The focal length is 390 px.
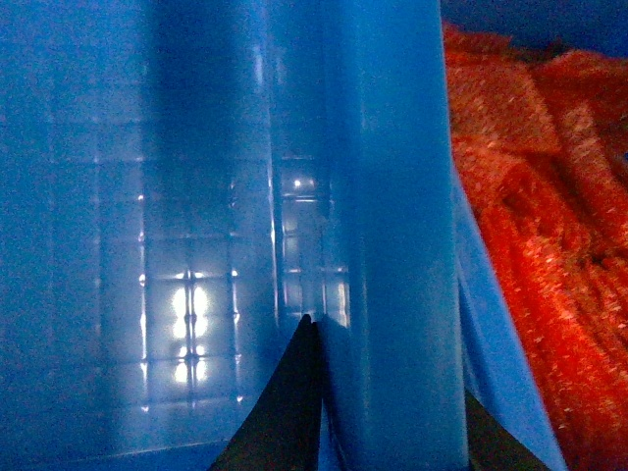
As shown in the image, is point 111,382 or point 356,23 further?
point 111,382

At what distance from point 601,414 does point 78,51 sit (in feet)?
1.100

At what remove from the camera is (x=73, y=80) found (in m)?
0.209

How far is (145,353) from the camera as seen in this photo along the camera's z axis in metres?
0.209

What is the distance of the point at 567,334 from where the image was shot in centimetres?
22.8

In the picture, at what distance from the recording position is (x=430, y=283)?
61mm

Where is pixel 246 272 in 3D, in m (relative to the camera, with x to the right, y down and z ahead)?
(-0.040, 0.014, 0.209)

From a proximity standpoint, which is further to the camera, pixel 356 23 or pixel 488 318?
pixel 488 318

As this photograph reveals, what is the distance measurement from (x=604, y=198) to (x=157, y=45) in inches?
12.89

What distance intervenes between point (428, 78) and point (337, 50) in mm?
16

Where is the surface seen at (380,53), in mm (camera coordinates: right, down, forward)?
(9, -30, 61)

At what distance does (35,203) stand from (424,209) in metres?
0.215

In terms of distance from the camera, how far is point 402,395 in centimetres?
6.0

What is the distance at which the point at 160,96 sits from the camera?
212mm

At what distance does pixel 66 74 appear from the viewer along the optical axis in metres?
0.209

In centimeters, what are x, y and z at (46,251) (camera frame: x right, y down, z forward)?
(-13.9, 0.3, 19.8)

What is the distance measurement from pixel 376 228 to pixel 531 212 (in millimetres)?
265

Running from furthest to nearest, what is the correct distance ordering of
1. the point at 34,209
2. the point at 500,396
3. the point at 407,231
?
the point at 34,209 → the point at 500,396 → the point at 407,231

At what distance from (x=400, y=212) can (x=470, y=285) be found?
0.167 m

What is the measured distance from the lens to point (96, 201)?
0.203m

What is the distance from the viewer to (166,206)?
0.681 feet

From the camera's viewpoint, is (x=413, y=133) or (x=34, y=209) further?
(x=34, y=209)

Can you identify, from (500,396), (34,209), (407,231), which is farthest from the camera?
(34,209)
